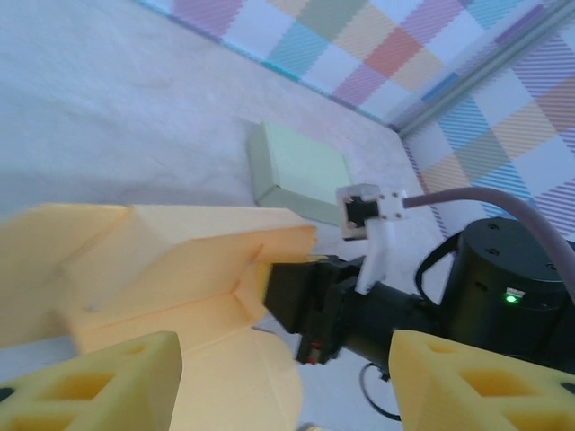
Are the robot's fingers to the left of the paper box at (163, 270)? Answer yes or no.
No.
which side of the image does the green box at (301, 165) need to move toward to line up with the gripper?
Left.
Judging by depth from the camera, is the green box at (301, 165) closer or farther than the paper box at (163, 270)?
Farther.
